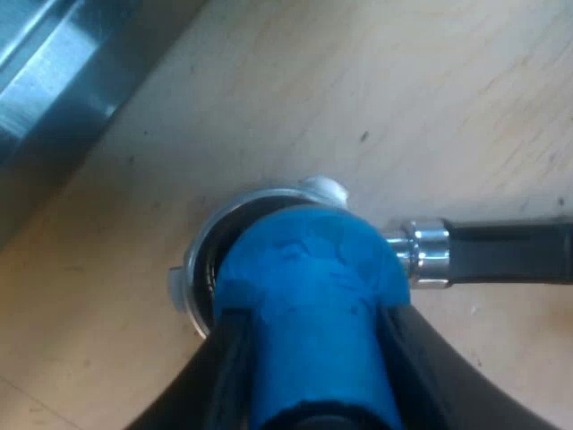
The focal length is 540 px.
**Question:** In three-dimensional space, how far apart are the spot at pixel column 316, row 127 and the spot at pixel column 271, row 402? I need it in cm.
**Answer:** 14.4 cm

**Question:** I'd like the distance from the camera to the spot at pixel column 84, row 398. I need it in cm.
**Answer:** 19.3 cm

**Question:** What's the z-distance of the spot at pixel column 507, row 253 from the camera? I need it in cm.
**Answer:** 19.4 cm

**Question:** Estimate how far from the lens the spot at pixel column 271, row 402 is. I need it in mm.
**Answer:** 85 mm

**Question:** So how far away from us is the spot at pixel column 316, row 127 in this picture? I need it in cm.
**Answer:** 21.2 cm

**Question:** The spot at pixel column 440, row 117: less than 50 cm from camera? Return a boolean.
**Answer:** True

